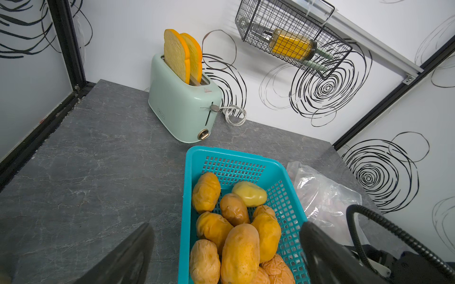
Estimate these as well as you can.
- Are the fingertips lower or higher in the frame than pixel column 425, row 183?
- Lower
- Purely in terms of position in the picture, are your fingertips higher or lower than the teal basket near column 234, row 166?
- Lower
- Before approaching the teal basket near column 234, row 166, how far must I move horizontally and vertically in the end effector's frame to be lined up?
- Right: 0.023 m; down: 0.145 m
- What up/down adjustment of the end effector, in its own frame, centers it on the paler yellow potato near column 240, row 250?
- Down: 0.164 m
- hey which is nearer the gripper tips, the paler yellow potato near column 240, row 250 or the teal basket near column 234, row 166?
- The paler yellow potato
